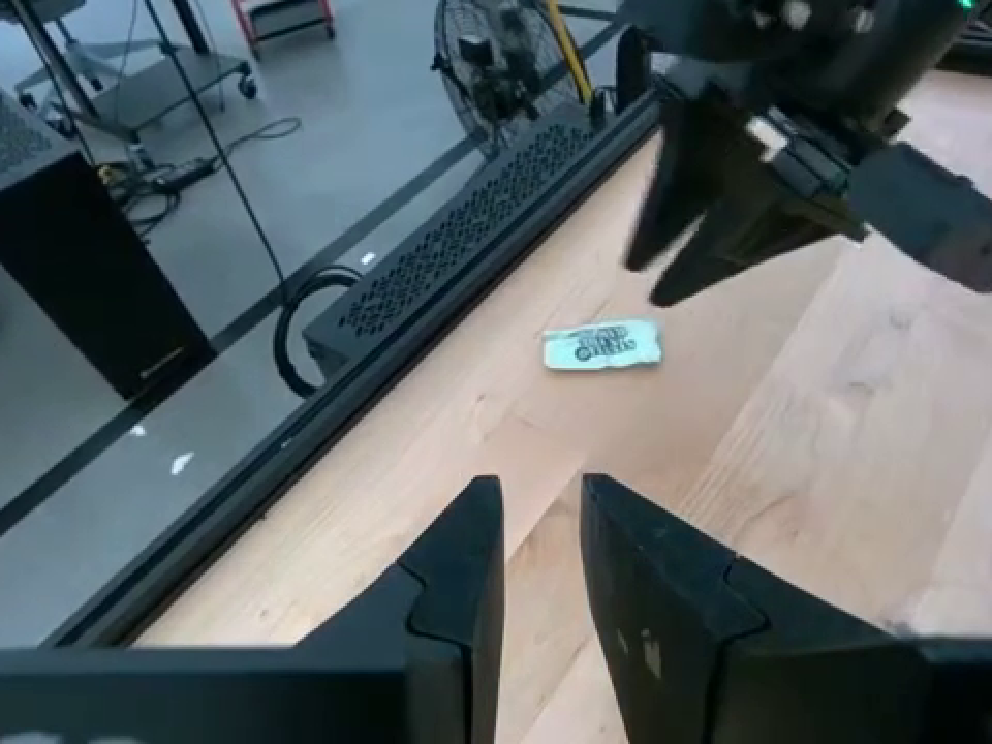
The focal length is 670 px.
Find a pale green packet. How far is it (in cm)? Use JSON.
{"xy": [612, 344], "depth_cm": 35.8}
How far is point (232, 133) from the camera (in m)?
2.500
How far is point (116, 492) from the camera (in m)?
1.399
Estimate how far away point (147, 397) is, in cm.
157.1
